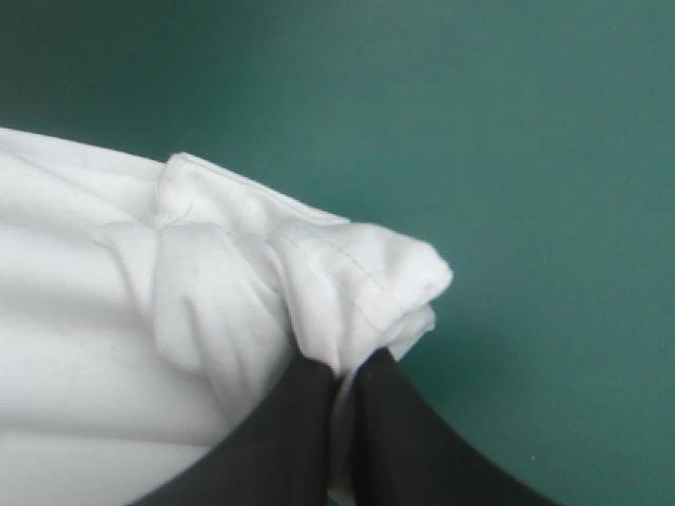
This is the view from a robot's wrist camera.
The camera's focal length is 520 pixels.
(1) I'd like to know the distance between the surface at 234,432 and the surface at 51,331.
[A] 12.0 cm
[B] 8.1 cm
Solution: B
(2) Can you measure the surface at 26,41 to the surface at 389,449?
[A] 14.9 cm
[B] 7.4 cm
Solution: A
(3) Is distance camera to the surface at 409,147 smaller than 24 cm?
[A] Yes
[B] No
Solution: A
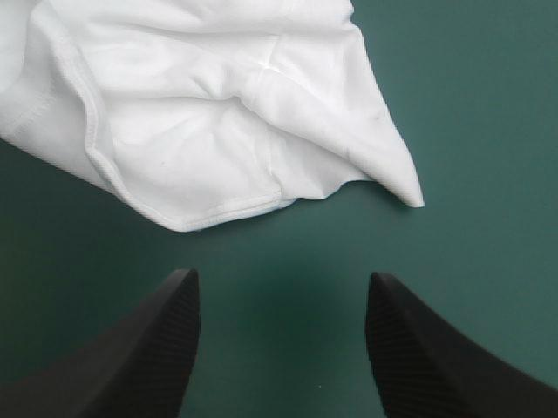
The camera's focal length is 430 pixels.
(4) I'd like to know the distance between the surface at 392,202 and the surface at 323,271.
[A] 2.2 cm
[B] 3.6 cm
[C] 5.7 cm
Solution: C
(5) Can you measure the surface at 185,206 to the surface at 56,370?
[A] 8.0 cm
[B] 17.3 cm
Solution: B
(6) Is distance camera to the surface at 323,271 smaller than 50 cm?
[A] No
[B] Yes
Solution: B
